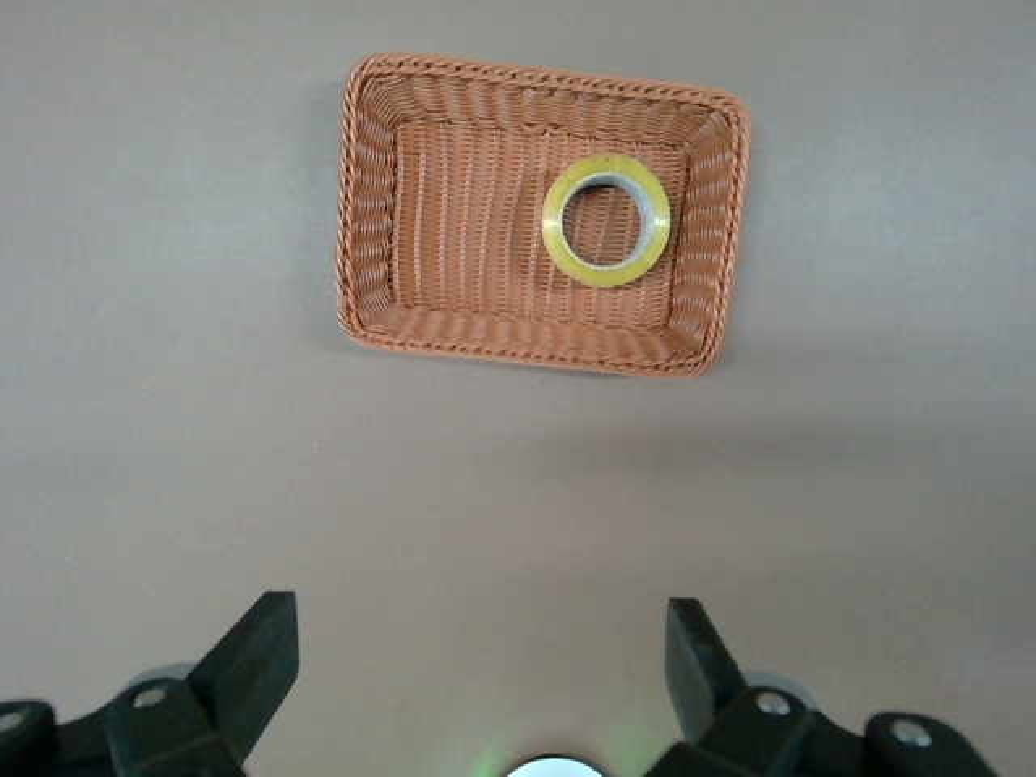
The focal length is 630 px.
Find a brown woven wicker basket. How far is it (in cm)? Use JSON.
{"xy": [455, 144], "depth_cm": 57.7}
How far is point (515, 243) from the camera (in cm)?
59.5
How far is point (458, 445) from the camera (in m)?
0.632
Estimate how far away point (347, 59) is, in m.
0.565
